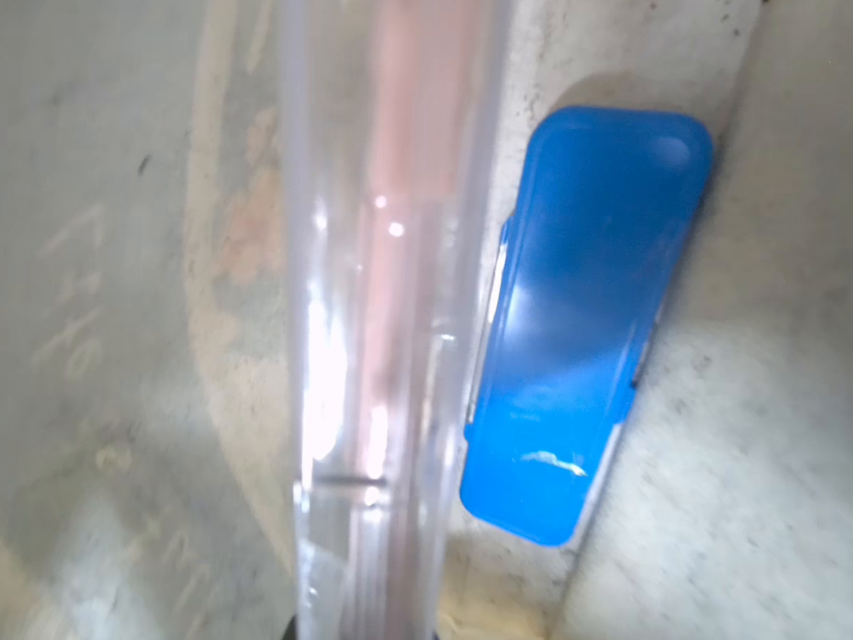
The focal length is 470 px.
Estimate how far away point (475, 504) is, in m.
0.20
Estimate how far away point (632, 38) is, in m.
0.13
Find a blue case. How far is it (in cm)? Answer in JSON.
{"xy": [616, 167], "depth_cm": 14.0}
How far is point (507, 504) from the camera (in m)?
0.19
